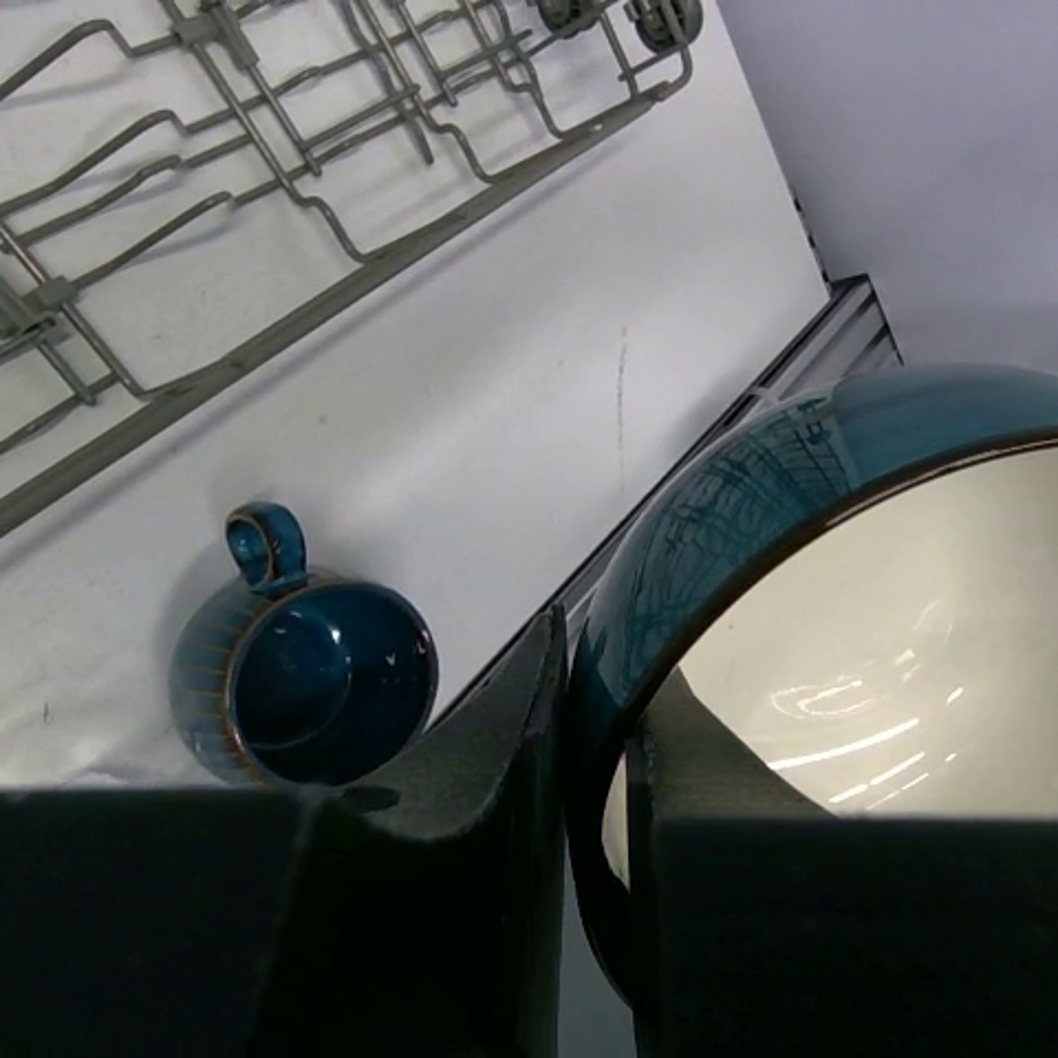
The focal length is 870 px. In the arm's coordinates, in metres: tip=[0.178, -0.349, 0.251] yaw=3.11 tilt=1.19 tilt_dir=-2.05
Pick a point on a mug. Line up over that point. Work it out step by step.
Mug: at (303, 682)
Going straight down, the gripper lands at: (145, 629)
Offset right in the picture ≈ 0.054 m
Offset up in the picture ≈ -0.019 m
Picture right, in the arm's axes = (cos(yaw), sin(yaw)) = (cos(3.11), sin(3.11)) = (-1.000, 0.032)
Picture up, in the arm's axes = (-sin(yaw), cos(yaw)) = (-0.032, -1.000)
Move = offset right × picture right + offset up × picture up = 0.054 × (-1.000, 0.032) + (-0.019) × (-0.032, -1.000) = (-0.053, 0.021) m
New position = tip + move = (0.178, -0.349) + (-0.053, 0.021) = (0.125, -0.328) m
Length of the move = √((-0.053)² + 0.021²) = 0.057 m
Already lined up (within 0.02 m)? 0.057 ≥ 0.02, so no
